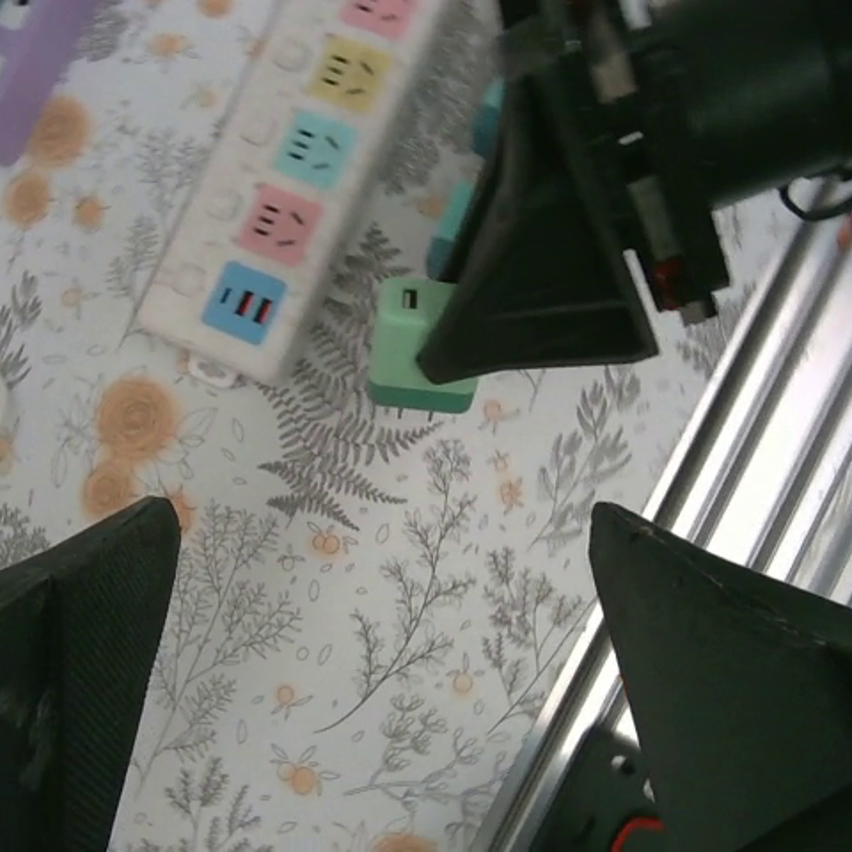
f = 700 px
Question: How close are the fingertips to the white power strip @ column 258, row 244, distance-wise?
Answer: Approximately 229 millimeters

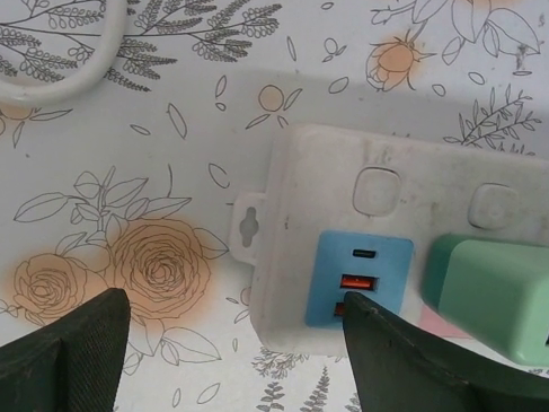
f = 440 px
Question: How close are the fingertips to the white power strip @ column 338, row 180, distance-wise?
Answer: Approximately 52 millimeters

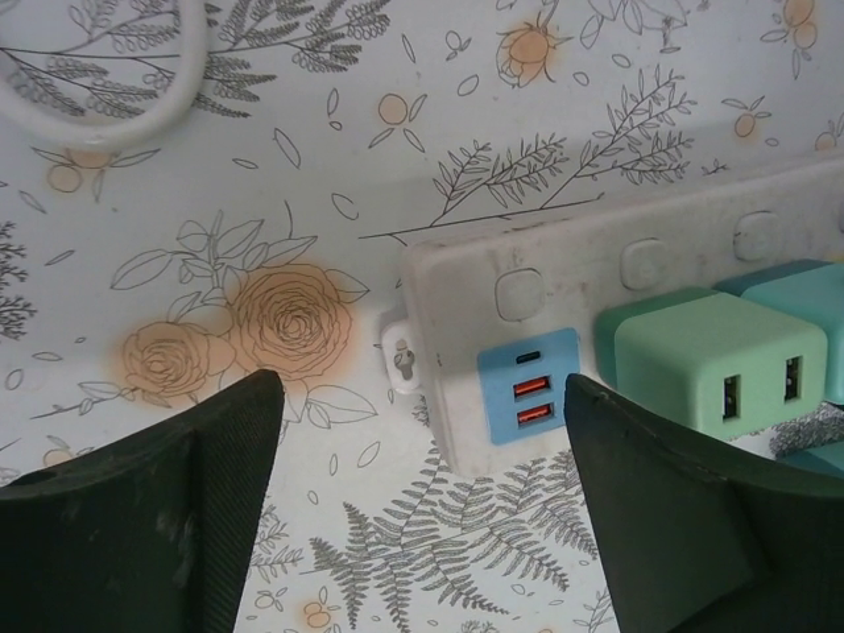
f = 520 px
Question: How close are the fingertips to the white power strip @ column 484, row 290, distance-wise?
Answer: Approximately 33 millimeters

